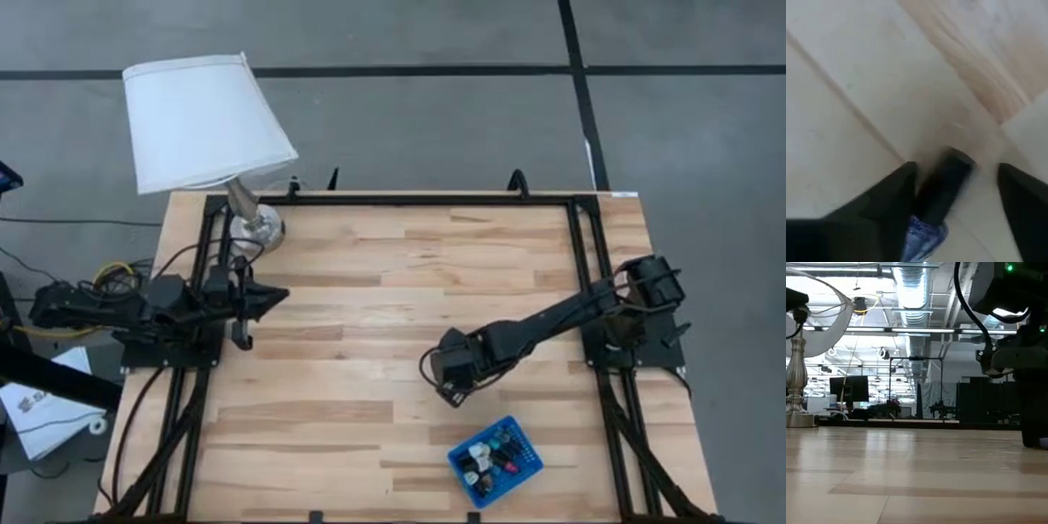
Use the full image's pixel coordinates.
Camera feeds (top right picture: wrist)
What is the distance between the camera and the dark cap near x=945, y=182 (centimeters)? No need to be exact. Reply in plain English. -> Roughly 10 cm from the viewpoint.
